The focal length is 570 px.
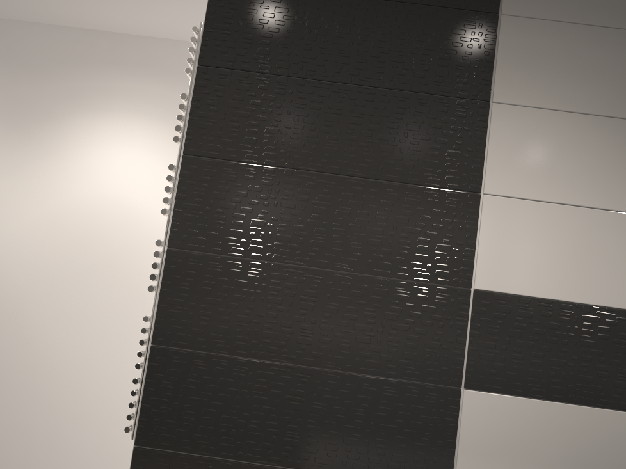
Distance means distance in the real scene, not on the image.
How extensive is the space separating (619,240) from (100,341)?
2.32m

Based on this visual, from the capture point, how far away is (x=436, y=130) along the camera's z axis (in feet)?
5.50

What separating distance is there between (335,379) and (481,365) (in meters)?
0.41

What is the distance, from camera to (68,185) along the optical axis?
2888mm

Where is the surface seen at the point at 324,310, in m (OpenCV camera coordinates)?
(0.03, 0.22, 1.63)

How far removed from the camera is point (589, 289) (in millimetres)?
1630

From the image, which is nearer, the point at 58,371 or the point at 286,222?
the point at 286,222

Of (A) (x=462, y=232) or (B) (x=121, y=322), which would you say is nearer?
(A) (x=462, y=232)

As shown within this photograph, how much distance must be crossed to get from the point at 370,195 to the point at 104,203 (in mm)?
1730

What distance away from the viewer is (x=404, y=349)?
162 centimetres

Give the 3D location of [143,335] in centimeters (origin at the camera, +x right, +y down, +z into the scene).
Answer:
(-84, 50, 282)

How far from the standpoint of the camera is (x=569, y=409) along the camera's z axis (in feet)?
5.26

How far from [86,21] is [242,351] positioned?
6.96 feet

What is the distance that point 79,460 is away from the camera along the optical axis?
2768 millimetres

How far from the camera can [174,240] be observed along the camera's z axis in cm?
166

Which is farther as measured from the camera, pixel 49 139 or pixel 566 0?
pixel 49 139

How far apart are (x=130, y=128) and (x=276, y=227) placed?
1.60 m

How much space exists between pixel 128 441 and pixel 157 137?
1505 millimetres

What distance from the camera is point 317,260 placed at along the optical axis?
1647 millimetres

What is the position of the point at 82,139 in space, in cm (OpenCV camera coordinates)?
(-119, -49, 291)

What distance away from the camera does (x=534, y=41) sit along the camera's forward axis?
1698 millimetres
